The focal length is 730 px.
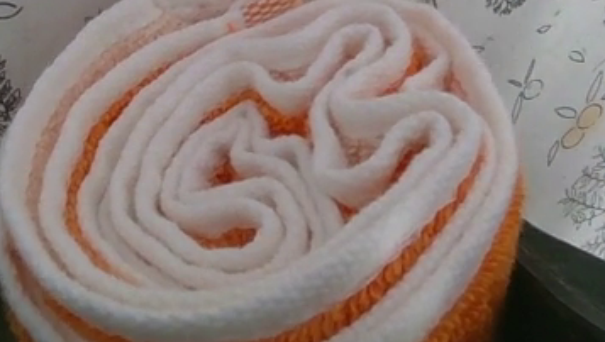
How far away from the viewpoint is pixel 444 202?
0.316ft

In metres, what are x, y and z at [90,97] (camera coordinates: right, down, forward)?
(-0.032, -0.011, 0.106)

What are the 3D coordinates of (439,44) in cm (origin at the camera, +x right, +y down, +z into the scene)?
(2.1, -2.0, 11.3)

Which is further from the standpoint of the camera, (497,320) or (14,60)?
(14,60)

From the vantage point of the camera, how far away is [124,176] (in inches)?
3.94

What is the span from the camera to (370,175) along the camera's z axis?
9.8 centimetres

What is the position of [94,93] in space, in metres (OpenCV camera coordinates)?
(-0.031, -0.012, 0.107)

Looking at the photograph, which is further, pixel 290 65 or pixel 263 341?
pixel 290 65

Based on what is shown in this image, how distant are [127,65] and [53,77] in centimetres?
1.1

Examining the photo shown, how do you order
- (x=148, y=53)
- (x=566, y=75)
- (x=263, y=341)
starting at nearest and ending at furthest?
(x=263, y=341) < (x=148, y=53) < (x=566, y=75)

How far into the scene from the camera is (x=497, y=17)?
175 mm

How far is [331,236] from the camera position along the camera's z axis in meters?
0.09

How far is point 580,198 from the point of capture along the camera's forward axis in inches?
9.80

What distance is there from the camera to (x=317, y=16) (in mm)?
116

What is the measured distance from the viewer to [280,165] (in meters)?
0.10

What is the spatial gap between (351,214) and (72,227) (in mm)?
37

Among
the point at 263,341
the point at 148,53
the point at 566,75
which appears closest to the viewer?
the point at 263,341

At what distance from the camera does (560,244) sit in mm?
109

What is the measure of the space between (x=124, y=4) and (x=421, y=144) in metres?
0.05
